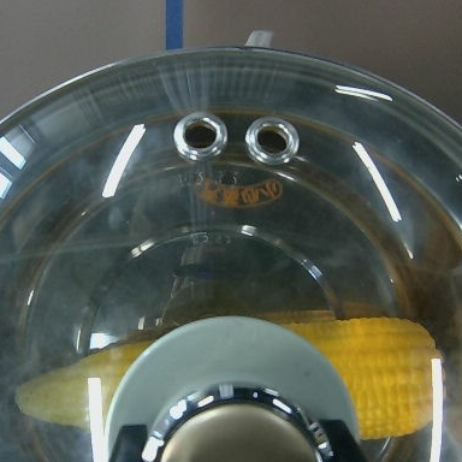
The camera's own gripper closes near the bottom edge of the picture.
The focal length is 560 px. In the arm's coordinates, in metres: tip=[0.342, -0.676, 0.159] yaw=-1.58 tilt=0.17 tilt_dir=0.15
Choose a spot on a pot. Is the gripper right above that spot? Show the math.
Pot: at (247, 185)
Spot straight below the gripper: (231, 454)
Error right in the image: about 0.012 m
Error up in the image: about 0.092 m
Image right, in the arm's axes = (cos(yaw), sin(yaw)) = (cos(-1.58), sin(-1.58)) = (-0.009, -1.000)
Image up, in the arm's axes = (-sin(yaw), cos(yaw)) = (1.000, -0.009)
Move = error right * image right + error up * image up = 0.012 * (-0.009, -1.000) + 0.092 * (1.000, -0.009) = (0.092, -0.013) m
New position = tip + move = (0.342, -0.676) + (0.092, -0.013) = (0.434, -0.689) m
Length of the move = sqrt(0.092^2 + (-0.013)^2) = 0.093 m
Lined up (within 0.02 m)? 0.093 >= 0.02, so no
